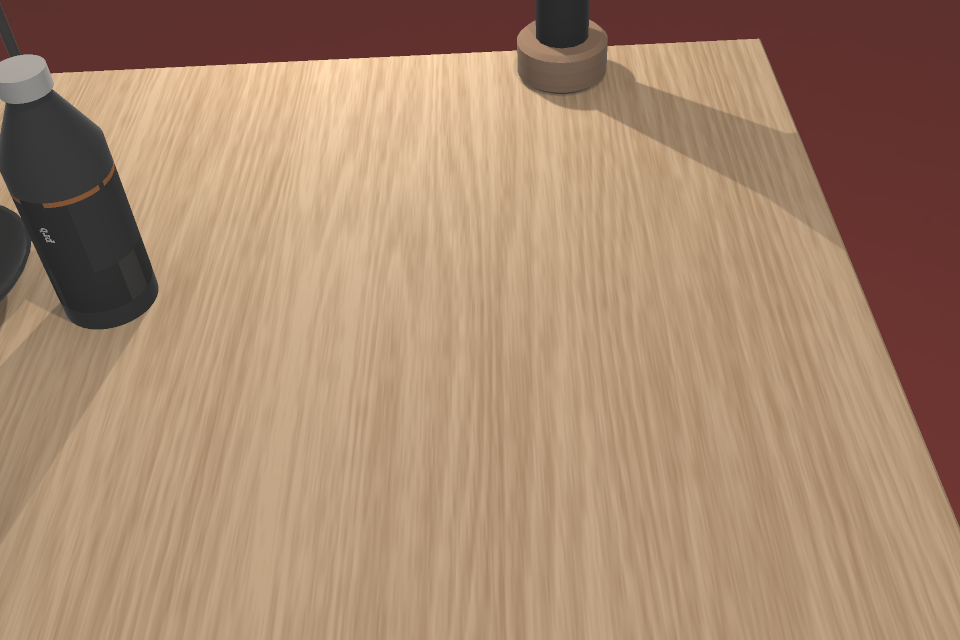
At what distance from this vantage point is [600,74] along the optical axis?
2.743ft

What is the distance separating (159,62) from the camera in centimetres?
247.0

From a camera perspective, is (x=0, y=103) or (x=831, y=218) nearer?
(x=831, y=218)

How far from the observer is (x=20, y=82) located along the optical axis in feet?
1.820

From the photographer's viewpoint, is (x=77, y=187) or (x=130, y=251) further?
(x=130, y=251)

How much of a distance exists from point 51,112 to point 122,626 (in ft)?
0.929

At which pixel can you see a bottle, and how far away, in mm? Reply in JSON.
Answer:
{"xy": [71, 200], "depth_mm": 594}

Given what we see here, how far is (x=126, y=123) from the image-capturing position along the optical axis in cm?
83.5

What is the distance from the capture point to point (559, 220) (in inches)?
28.35

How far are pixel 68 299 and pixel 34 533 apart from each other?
0.161m

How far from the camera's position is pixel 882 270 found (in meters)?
1.827

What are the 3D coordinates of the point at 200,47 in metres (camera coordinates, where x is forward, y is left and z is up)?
(2.512, 0.685, 0.668)

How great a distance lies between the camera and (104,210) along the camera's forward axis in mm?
613

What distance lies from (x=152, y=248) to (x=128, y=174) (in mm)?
97

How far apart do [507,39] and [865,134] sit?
2.823 ft

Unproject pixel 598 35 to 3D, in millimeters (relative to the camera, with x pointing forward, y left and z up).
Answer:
(831, -96, 231)

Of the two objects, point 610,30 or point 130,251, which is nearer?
point 130,251

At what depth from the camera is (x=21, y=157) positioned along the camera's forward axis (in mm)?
576
